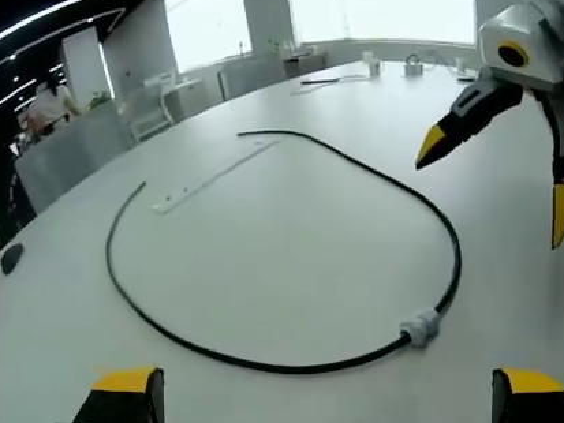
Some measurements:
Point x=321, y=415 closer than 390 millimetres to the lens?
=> Yep.
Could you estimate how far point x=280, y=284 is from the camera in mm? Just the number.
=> 275
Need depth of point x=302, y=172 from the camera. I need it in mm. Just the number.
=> 467
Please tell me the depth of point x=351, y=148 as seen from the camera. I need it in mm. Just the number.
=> 519
